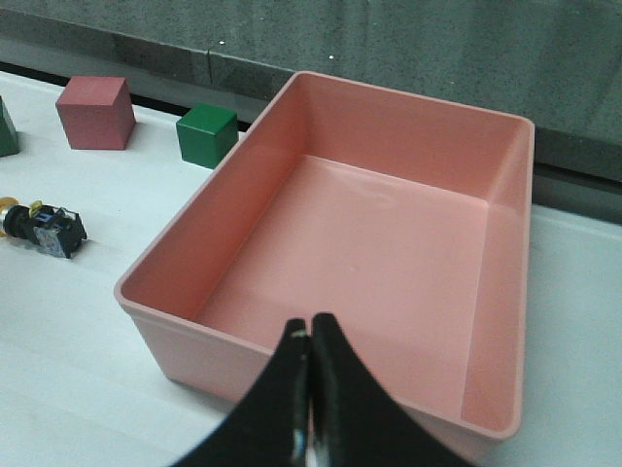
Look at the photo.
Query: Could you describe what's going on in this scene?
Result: An empty pink bin sits on a pale surface, with dark gripper fingers reaching in from the bottom edge. To the left are a few coloured blocks and a small black device with brass-coloured and yellow parts. A dark, speckled grey ledge or panel runs along the back.
Query: I'd like the distance from the camera to the spot at column 44, row 225. [centimetres]
Result: 41.7 cm.
Query: Please tell me the depth of the spot at column 137, row 215 as seen from the camera. [centimetres]
Result: 48.1 cm.
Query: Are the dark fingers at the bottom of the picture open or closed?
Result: They look closed, with their tips together or nearly so.
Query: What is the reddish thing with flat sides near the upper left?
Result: A block, shaped like a cube.
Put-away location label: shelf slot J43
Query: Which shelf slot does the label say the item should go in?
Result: Slot J43
Query: Find out if the pink bin at column 186, row 341 is farther than 60 cm from the camera
Yes or no?
Result: No.
